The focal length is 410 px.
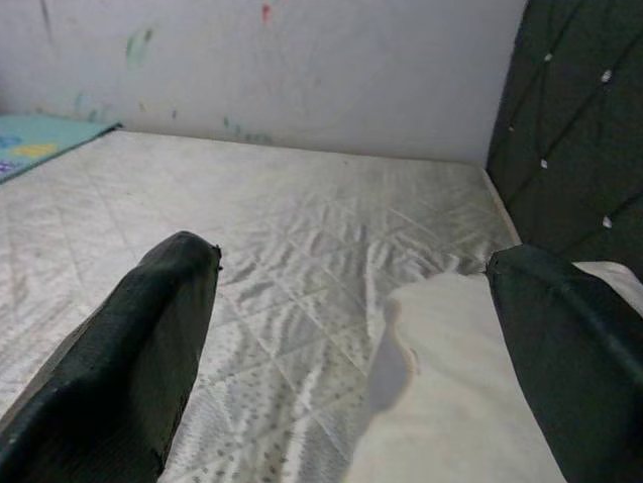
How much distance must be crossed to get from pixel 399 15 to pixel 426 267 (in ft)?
2.343

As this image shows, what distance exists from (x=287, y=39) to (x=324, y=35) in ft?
0.361

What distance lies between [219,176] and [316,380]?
705 millimetres

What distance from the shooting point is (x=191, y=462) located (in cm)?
44.9

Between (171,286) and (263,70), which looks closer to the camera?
(171,286)

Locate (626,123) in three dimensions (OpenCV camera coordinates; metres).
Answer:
(0.402, -0.155, 0.545)

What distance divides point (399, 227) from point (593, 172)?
1.237 ft

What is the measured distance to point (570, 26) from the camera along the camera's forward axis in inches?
29.14

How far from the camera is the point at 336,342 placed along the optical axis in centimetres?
60.9

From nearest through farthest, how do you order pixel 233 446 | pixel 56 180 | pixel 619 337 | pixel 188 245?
pixel 619 337 → pixel 188 245 → pixel 233 446 → pixel 56 180

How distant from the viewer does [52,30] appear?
130.9 centimetres

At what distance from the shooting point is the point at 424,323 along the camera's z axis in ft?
1.493

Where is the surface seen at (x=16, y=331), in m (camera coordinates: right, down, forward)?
(-0.442, 0.131, 0.598)

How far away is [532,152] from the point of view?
849 mm

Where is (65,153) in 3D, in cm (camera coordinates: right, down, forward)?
(-75.2, -25.9, 120.2)

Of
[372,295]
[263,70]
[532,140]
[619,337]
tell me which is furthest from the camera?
[263,70]

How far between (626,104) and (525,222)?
0.331 m

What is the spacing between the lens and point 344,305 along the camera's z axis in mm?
677

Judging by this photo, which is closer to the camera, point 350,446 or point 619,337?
point 619,337

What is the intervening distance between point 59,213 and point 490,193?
101.2 cm

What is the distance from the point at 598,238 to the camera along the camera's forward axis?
1.899ft

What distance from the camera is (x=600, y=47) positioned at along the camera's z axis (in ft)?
2.067

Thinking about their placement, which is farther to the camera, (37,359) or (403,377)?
(37,359)
